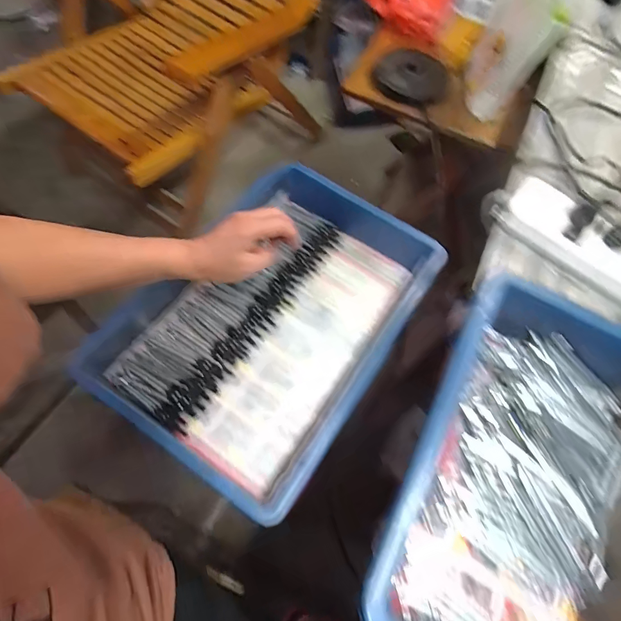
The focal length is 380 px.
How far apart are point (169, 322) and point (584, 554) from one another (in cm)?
49.3

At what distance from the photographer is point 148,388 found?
0.467m

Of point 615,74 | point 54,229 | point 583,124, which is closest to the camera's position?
point 54,229

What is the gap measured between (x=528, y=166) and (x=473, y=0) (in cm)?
37.3

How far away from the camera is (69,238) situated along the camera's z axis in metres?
0.326

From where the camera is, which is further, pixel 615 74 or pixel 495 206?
pixel 615 74

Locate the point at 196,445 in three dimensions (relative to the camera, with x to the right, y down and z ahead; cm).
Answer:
(-13.8, 16.3, 45.5)

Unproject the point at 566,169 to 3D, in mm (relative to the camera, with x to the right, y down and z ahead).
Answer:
(320, -176, 482)

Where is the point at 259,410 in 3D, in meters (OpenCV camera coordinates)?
(-0.067, 0.129, 0.488)

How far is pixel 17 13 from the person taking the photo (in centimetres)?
144.7

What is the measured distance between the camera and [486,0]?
642 mm

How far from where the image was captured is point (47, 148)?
3.541 ft

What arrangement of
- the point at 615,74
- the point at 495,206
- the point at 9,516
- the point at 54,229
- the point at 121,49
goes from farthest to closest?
1. the point at 121,49
2. the point at 615,74
3. the point at 495,206
4. the point at 54,229
5. the point at 9,516

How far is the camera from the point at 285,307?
554 millimetres

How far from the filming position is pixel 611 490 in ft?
1.003

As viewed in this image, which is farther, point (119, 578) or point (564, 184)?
point (564, 184)

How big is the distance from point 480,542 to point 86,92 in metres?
1.189

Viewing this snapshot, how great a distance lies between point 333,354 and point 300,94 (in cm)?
126.9

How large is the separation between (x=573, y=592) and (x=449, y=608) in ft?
0.327

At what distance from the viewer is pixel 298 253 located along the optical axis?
0.579 m

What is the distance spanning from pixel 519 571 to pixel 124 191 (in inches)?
49.27

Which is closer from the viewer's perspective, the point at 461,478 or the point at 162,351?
the point at 461,478

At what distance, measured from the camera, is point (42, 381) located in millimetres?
871
